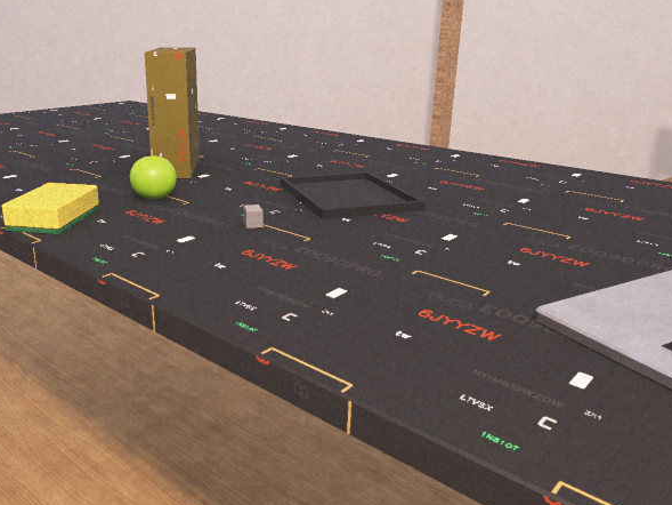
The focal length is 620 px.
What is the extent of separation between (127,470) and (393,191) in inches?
36.76

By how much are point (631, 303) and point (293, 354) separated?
0.298 meters

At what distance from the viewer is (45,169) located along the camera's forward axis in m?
0.989

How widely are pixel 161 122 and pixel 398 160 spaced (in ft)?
1.418

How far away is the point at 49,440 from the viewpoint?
4.774 feet

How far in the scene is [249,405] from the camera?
1645 millimetres

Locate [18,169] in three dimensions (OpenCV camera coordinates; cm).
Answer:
(-52.5, -13.7, 98.4)

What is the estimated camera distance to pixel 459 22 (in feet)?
8.840

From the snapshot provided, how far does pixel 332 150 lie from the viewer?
1.207 metres

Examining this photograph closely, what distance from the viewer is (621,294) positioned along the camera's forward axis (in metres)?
0.575

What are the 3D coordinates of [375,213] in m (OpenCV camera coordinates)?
(0.050, -0.051, 0.814)

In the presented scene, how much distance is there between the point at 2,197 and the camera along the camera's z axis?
83.1 centimetres

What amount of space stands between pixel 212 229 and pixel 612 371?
451mm

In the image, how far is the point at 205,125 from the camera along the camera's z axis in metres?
1.451

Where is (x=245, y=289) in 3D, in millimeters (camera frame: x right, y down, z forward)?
(-85, 35, 576)

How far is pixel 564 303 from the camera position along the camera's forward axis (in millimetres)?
551
